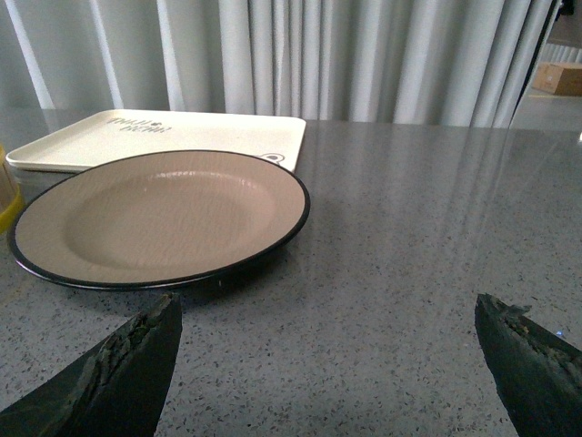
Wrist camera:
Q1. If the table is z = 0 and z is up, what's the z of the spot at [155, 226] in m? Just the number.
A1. 0.019

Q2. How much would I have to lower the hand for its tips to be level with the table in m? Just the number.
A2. 0.112

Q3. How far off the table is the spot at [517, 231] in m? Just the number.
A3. 0.000

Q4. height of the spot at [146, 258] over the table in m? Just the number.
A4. 0.015

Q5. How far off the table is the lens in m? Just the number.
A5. 0.182

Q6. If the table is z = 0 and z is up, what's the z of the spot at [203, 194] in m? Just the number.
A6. 0.024

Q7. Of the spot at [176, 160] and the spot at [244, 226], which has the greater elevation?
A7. spot at [176, 160]

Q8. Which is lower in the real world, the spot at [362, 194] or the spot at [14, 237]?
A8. spot at [362, 194]

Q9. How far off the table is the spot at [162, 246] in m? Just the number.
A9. 0.016

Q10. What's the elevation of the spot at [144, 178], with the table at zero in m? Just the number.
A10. 0.037

